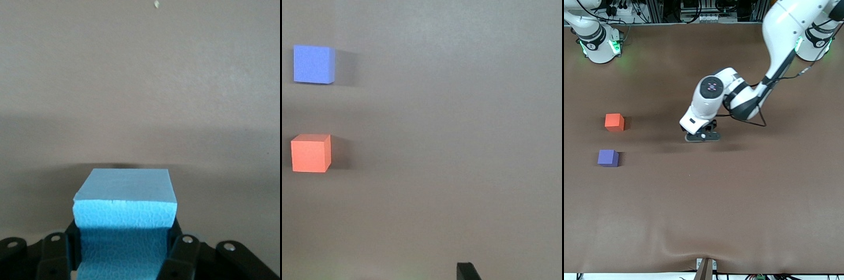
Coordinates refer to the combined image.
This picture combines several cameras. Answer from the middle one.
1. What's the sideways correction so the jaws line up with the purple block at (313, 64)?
left 4.3 inches
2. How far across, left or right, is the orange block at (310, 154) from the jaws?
left 5.0 inches
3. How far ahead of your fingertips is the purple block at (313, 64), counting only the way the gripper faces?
14.7 inches
